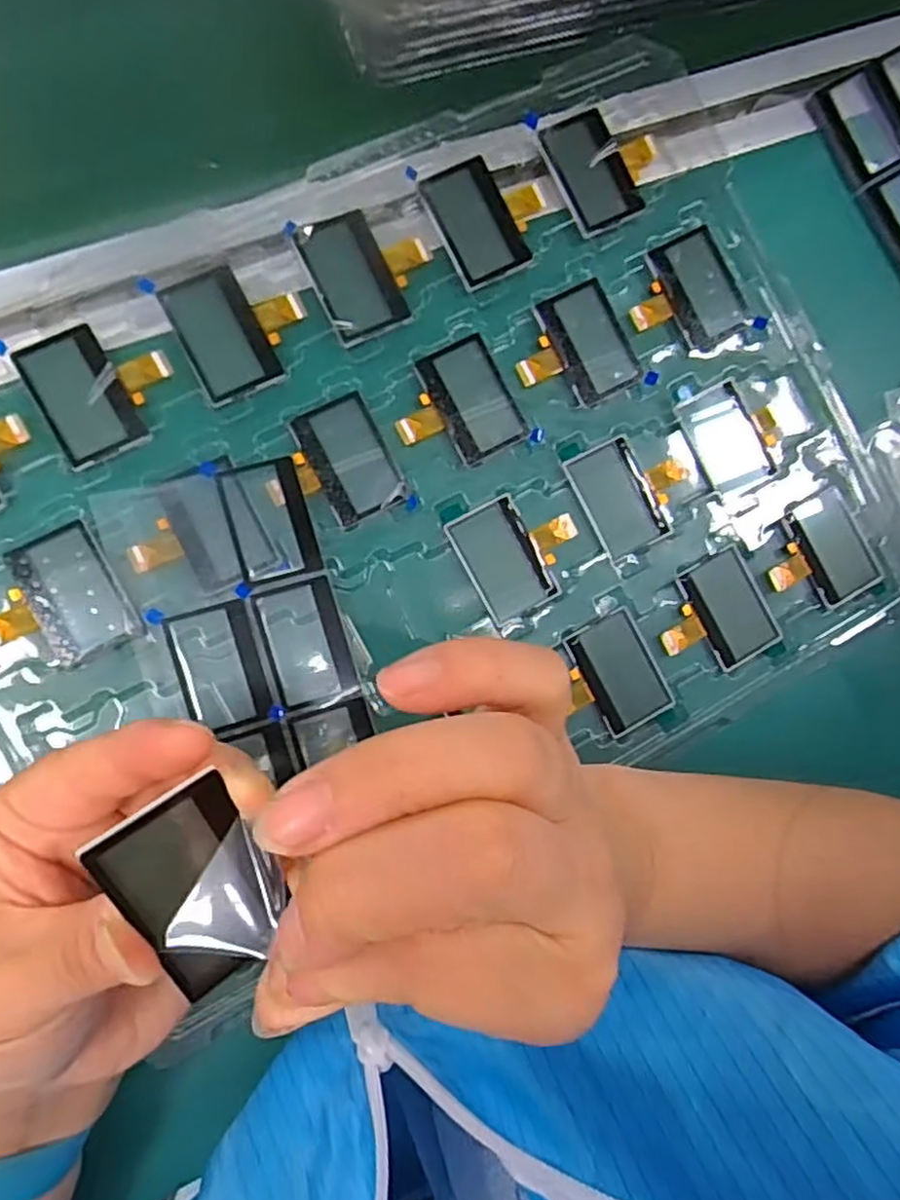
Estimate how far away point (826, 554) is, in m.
0.30
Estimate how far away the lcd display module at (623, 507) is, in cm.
29.0
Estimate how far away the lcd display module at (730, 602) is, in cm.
29.7
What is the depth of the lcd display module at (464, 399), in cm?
28.0
